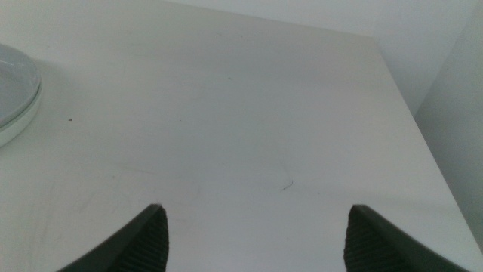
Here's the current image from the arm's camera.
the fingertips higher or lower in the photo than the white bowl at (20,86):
lower
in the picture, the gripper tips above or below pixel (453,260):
above
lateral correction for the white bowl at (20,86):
left
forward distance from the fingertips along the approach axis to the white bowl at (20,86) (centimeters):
24.8
